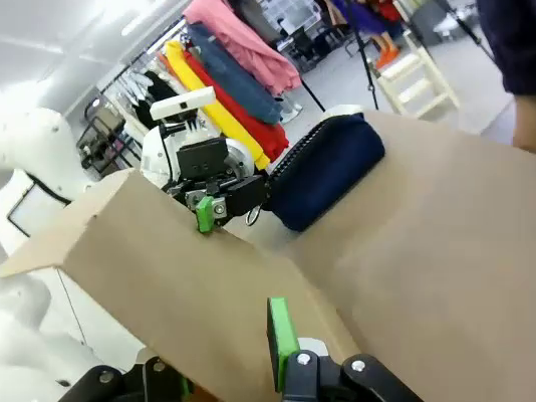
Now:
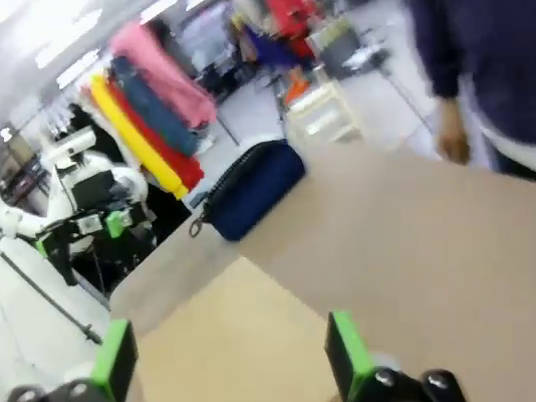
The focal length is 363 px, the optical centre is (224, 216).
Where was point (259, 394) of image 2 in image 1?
out of view
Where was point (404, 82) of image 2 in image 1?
hidden
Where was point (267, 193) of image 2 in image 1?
[338, 176]
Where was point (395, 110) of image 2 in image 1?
[489, 79]
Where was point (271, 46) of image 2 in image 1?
[358, 10]
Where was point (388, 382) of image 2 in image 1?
on the gripper
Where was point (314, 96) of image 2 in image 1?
[405, 63]
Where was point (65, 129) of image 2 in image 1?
[143, 96]
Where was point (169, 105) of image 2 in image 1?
[249, 71]
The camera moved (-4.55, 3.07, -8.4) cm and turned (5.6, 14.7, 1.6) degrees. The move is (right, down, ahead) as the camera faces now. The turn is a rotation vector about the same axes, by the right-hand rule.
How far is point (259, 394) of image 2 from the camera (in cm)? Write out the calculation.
In image 1: out of view, so can't triangulate
Depth by eye ≈ 26.8 cm
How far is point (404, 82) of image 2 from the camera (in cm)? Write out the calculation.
In image 1: hidden, so can't triangulate
Depth by eye ≈ 262.6 cm
